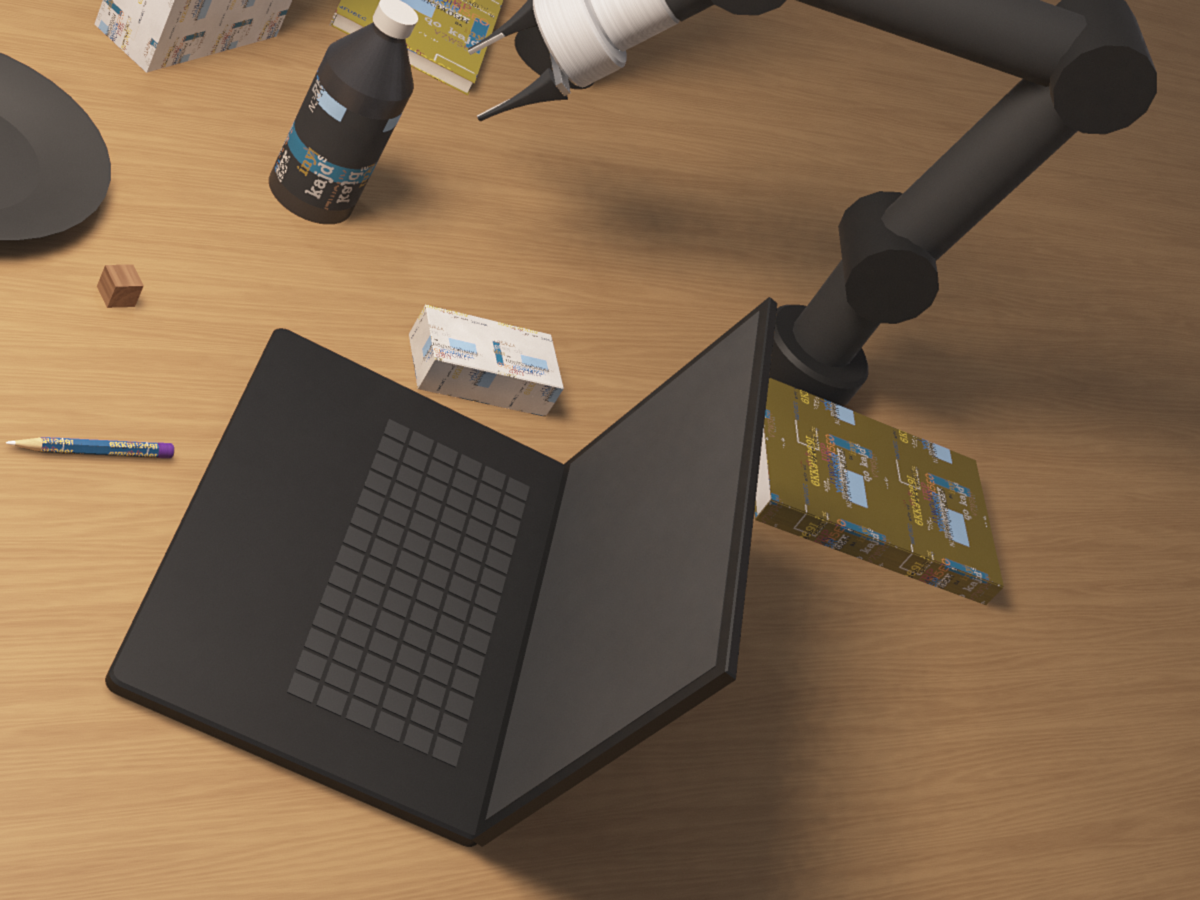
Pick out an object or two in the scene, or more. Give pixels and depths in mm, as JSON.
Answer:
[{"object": "box", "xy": [485, 361], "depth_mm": 1321}, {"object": "cube", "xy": [120, 286], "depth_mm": 1212}]

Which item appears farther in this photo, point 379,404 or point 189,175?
point 189,175

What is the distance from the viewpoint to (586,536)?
119.8 centimetres

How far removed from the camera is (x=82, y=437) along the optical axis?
1.134 metres

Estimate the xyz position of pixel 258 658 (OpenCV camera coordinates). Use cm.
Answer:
(-20.3, 12.4, 106.6)

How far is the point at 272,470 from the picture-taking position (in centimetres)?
117.5

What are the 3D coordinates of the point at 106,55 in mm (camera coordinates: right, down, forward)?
(-388, -310, 1411)

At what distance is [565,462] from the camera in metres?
1.320

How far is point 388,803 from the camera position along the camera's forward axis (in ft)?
3.417

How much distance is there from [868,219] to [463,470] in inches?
17.01

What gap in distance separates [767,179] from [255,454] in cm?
76.6

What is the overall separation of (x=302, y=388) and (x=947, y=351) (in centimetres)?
71.9

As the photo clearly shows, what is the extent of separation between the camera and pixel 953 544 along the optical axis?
1459 millimetres

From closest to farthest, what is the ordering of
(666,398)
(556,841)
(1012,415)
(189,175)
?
(556,841) < (666,398) < (189,175) < (1012,415)

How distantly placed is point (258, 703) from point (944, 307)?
950mm

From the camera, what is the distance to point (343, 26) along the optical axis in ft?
5.227

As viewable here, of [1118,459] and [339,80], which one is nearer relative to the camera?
[339,80]

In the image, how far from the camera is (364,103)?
51.87 inches
